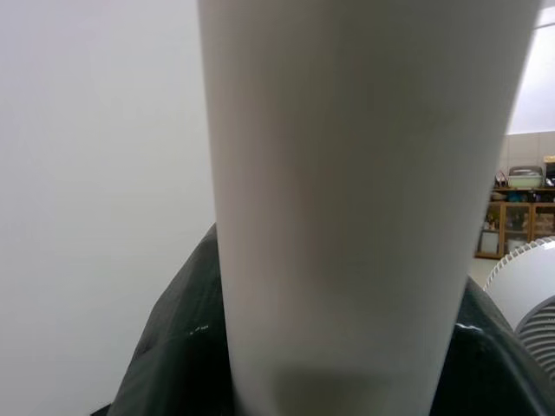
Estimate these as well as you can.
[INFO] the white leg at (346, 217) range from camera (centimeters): 5
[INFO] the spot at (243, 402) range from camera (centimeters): 6
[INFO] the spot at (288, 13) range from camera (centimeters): 5
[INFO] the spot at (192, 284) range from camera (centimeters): 7
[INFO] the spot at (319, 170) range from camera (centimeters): 5
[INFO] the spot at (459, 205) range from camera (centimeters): 6
